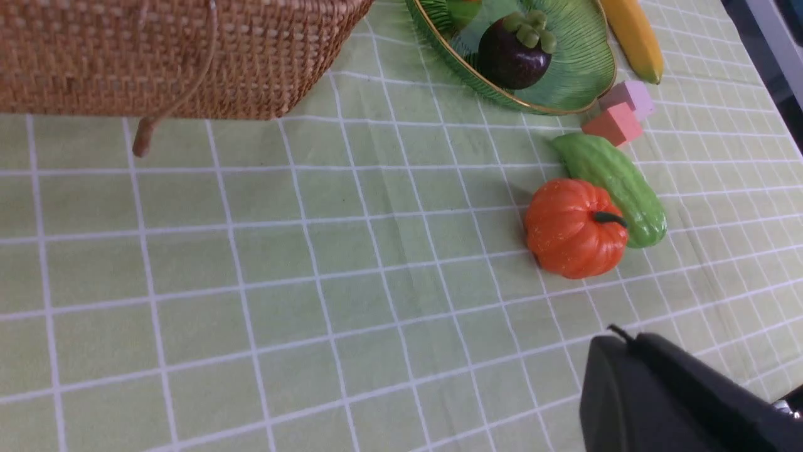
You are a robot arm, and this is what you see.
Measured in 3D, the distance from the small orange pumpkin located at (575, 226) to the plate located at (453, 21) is 224 mm.
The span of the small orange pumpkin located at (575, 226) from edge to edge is 79 mm.
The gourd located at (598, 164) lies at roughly 487 mm from the camera.
